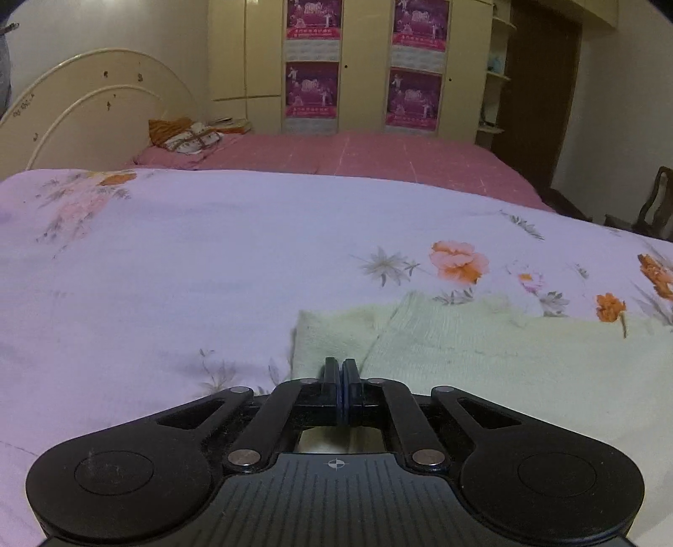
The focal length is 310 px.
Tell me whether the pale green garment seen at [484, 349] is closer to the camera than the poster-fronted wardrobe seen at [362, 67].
Yes
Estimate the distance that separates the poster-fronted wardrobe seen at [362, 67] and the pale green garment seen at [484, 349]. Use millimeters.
~2402 millimeters
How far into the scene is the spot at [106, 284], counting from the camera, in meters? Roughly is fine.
~0.21 meters
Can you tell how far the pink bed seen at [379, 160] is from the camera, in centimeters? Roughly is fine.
~129 centimeters
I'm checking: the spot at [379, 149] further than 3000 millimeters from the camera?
No
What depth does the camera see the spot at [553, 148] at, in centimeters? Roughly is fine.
~257 centimeters
